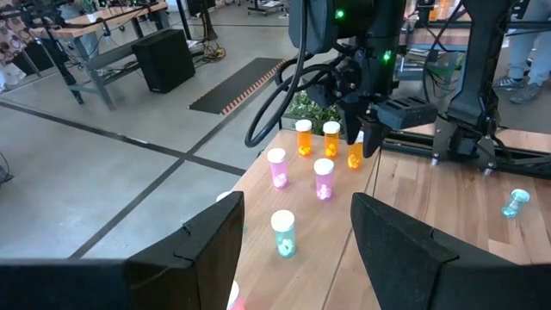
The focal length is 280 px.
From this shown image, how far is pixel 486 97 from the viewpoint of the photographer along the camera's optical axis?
564 mm

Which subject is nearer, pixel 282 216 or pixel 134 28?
pixel 282 216

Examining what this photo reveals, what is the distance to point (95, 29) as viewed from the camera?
268.9cm

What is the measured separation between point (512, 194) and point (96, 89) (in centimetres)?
353.8

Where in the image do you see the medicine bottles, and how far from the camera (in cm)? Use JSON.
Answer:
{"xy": [323, 179], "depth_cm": 38.8}

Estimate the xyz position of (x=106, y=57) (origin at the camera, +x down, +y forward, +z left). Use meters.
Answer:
(-1.085, 2.998, 1.856)

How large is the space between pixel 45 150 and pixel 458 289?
3.307 metres

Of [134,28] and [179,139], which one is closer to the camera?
[179,139]

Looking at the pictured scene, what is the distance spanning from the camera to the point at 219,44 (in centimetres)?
449.5

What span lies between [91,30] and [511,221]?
11.075 ft

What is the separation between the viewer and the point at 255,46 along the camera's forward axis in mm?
4220

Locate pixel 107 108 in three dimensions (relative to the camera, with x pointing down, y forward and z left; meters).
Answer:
(-0.538, 3.079, 1.892)

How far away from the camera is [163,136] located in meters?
2.517

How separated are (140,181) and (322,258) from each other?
201.8 cm

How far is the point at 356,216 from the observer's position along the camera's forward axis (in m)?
0.101

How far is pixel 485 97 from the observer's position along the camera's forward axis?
56.6 centimetres

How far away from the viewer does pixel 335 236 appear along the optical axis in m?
0.361

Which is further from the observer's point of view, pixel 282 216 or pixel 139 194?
pixel 139 194
